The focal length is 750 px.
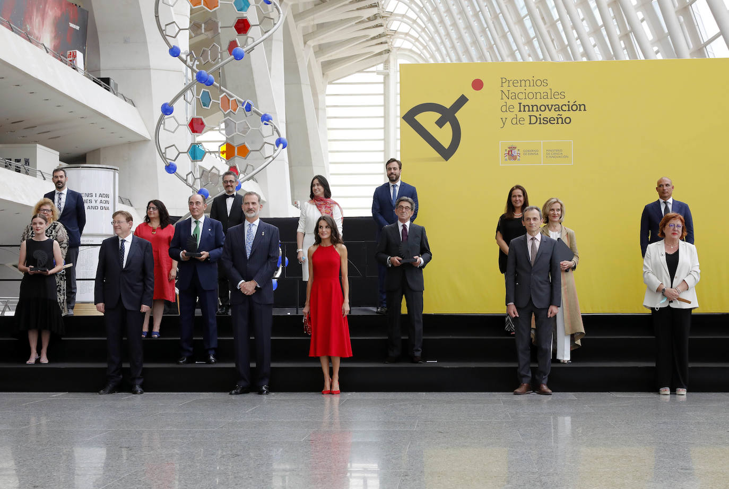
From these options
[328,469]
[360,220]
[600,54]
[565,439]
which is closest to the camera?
[328,469]

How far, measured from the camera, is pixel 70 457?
431cm

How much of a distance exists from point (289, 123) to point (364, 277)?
2669cm

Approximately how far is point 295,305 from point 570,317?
15.6ft

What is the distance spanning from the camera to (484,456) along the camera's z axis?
14.1 feet

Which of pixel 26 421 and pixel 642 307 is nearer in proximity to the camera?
pixel 26 421

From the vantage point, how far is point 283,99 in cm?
2772

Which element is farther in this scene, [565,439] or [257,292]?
[257,292]

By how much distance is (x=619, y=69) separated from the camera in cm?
877

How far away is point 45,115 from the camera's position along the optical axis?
16.8 meters

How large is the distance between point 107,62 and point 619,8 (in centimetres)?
1212

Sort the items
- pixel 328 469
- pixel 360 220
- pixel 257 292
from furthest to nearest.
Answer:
pixel 360 220 → pixel 257 292 → pixel 328 469

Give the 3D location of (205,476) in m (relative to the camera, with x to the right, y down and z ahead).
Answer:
(-0.82, 1.20, 3.87)

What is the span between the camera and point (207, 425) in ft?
17.5

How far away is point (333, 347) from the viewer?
682 cm

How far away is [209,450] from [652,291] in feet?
14.1

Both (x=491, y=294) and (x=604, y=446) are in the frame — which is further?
(x=491, y=294)

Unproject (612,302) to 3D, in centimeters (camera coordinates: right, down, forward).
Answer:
(286, 67, 865)

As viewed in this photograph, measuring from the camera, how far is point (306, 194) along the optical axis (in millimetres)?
36750

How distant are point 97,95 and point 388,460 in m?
14.5

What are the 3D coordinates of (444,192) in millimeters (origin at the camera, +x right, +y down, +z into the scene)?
(939, -607, 8750)

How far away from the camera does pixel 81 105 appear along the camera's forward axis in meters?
16.0

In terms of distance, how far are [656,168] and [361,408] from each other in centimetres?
484
